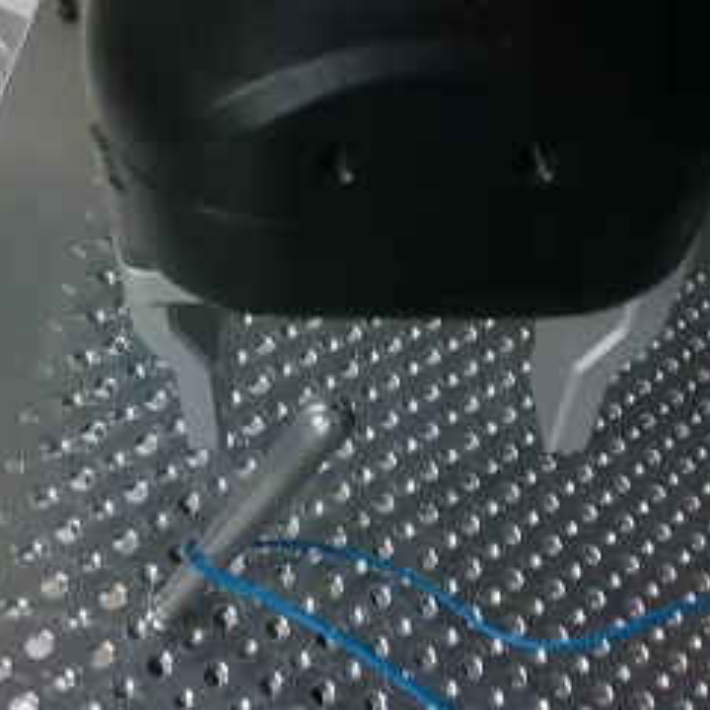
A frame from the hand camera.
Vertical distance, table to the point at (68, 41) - 0.0 cm
